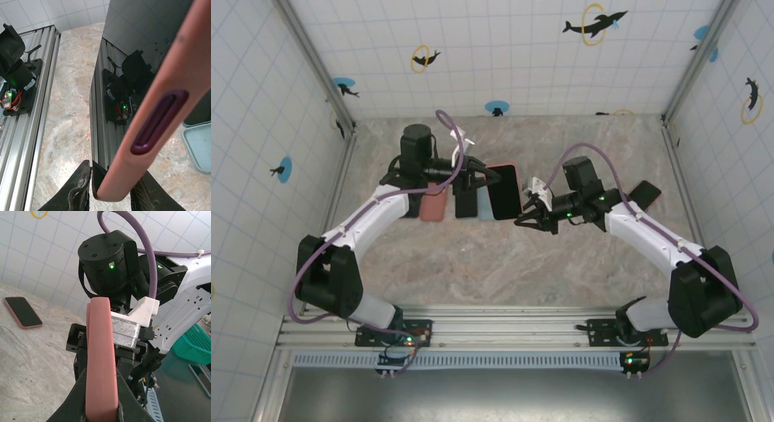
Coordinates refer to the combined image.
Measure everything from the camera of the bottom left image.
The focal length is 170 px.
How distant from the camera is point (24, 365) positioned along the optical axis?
411 millimetres

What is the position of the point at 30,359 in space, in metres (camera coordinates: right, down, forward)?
(-0.193, 0.110, 0.433)

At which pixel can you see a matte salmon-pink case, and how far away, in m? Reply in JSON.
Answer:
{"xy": [99, 356], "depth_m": 0.075}

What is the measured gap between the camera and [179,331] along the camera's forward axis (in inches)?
18.25

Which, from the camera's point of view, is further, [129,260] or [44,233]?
[44,233]

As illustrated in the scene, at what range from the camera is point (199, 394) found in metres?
0.695

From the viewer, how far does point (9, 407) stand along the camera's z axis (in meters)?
0.323

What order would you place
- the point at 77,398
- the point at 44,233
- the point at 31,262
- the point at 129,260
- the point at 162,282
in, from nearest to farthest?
the point at 77,398, the point at 129,260, the point at 162,282, the point at 44,233, the point at 31,262

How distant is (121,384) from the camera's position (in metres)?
0.072

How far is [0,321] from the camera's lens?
0.478 m

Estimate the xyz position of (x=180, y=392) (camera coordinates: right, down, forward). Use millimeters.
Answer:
(279, 282, 643)

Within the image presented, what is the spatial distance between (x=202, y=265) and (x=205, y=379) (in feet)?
2.268

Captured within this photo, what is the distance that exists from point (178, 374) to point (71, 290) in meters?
0.578

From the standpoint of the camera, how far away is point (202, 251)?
0.338 meters

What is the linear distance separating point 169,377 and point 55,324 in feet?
1.601

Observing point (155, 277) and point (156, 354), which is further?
point (156, 354)

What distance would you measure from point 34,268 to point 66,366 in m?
0.432

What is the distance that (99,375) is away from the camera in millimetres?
70
